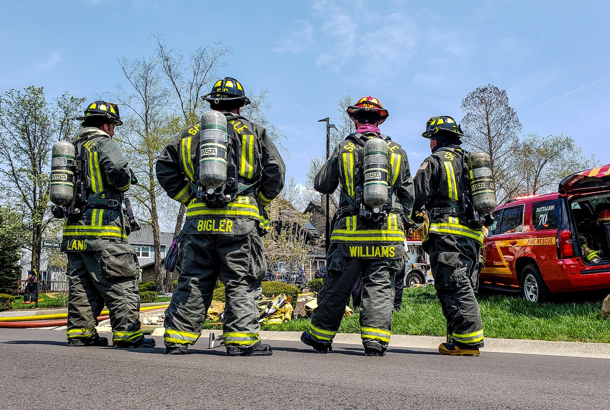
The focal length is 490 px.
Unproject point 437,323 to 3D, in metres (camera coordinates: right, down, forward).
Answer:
(1.82, 1.62, 6.66)

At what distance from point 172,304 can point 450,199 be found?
2969 mm

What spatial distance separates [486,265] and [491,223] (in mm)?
4706

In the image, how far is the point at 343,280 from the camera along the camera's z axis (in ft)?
15.1

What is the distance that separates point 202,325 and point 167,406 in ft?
6.12

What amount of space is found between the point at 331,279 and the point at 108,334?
4695 millimetres

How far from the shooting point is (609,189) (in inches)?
291

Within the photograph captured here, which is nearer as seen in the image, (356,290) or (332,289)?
(332,289)

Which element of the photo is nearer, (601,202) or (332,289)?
(332,289)

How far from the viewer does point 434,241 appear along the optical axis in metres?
5.05

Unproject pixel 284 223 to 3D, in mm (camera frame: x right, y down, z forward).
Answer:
(-1201, 1115, 29000)

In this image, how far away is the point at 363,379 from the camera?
2.74 metres

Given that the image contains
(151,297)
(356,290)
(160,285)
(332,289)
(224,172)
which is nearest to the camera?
(224,172)

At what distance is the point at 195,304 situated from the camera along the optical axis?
13.1 feet

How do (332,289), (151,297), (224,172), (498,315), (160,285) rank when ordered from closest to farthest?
1. (224,172)
2. (332,289)
3. (498,315)
4. (151,297)
5. (160,285)

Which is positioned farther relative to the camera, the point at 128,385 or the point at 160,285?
the point at 160,285

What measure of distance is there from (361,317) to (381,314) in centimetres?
18

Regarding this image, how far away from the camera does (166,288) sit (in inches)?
1062

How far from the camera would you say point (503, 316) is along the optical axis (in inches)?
276

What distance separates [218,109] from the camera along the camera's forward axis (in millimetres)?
4539

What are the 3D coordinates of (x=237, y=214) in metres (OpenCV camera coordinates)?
(-0.56, 0.08, 4.05)

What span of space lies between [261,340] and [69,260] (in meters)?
2.56

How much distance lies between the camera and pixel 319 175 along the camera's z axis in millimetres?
5059
